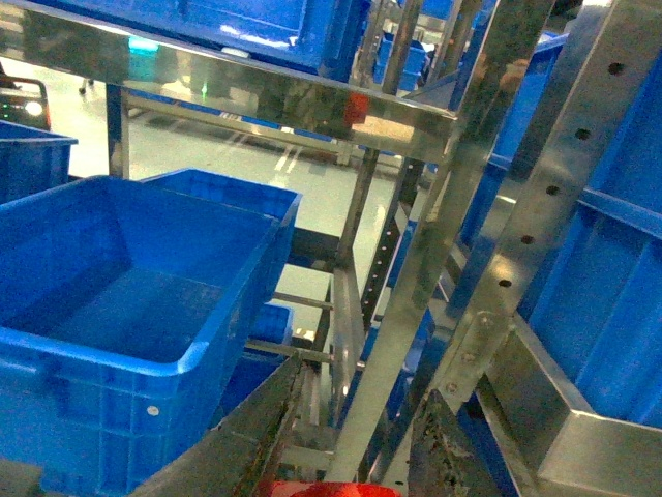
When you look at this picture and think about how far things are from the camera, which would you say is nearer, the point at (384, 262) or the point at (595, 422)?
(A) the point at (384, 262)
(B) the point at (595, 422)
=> B
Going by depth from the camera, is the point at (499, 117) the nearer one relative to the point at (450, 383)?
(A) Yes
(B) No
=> A
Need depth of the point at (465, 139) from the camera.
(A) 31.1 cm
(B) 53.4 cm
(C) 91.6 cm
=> A
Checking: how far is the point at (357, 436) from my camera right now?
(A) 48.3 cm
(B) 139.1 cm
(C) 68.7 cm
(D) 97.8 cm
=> A
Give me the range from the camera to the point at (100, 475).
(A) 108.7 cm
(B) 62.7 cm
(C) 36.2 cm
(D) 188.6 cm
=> C
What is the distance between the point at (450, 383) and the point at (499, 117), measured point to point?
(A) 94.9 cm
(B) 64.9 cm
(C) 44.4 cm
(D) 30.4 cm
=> D
